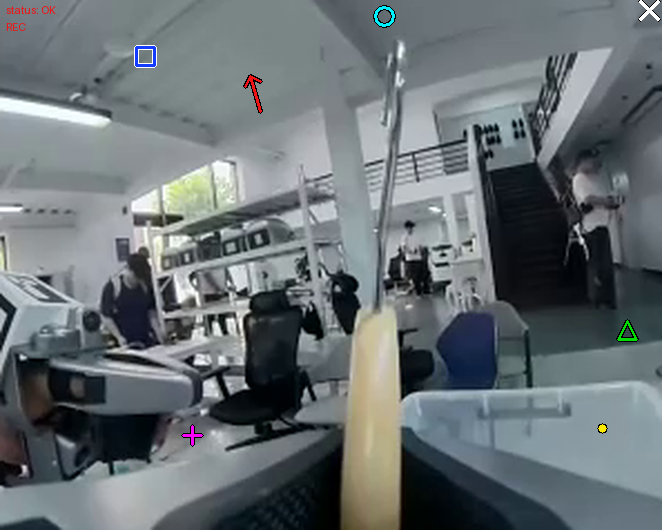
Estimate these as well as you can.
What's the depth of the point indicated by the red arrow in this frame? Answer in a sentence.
The point indicated by the red arrow sits about 2.65 m away.
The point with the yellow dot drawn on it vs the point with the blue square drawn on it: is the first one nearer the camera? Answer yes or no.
Yes.
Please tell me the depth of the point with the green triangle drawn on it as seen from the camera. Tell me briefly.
Maybe 2.19 m.
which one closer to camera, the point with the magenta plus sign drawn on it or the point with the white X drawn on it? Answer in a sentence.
The point with the white X drawn on it, it seems.
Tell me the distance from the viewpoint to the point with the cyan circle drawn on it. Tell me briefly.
Close to 2.03 m.
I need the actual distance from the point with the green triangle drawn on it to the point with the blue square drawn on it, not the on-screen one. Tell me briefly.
roughly 4.40 m
